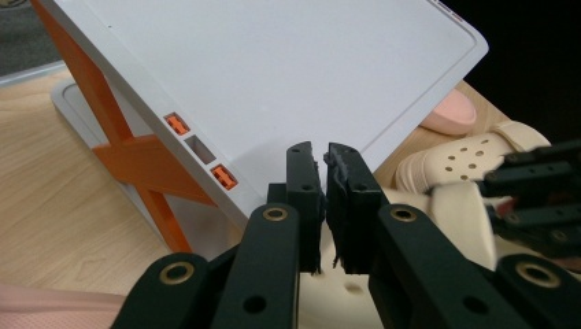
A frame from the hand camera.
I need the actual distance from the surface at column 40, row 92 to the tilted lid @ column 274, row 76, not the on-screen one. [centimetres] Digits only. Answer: 27.0
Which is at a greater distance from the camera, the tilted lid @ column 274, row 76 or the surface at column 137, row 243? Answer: surface at column 137, row 243
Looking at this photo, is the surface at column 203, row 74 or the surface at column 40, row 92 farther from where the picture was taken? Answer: surface at column 40, row 92
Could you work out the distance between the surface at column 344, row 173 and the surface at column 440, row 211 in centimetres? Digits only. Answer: 12.8
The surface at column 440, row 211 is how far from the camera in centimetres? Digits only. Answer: 18.5
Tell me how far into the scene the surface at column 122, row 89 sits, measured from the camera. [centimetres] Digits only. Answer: 11.5
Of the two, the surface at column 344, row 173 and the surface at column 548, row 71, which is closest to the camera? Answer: surface at column 344, row 173
